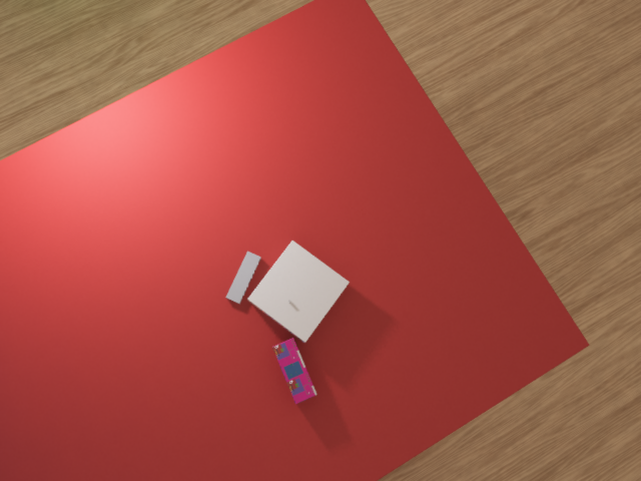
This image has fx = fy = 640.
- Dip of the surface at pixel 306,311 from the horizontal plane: 0 deg
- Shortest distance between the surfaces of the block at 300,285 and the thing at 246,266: 1.3cm
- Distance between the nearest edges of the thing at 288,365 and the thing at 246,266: 10.0cm
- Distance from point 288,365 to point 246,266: 19.7cm
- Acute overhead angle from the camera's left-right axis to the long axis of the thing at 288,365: 67 deg
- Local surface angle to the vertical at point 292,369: 90 deg
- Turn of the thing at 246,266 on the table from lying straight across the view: 66 deg
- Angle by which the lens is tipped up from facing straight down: 11 deg
